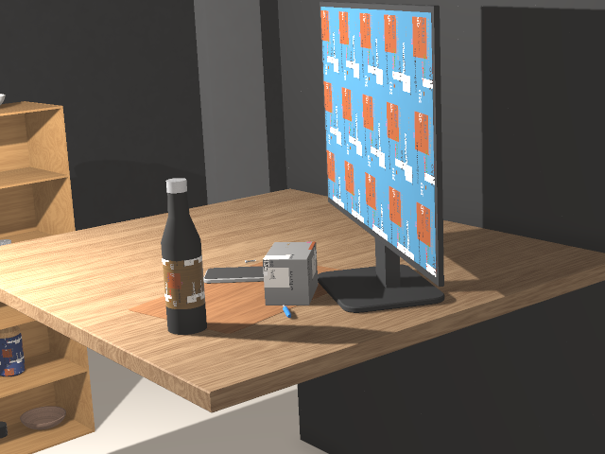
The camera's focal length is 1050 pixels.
<question>How far is the phone at (233, 274) beyond the bottle at (182, 265) as seen from the camera, in m?</question>
<answer>about 0.31 meters</answer>
<question>How far is the point at (511, 382) beyond the monitor at (385, 148) as seen from the camera, in m?</question>
<answer>about 0.53 meters</answer>
<question>How far is the point at (215, 269) beyond the point at (401, 248) as seen from the camera, in m?</question>
<answer>about 0.31 meters</answer>
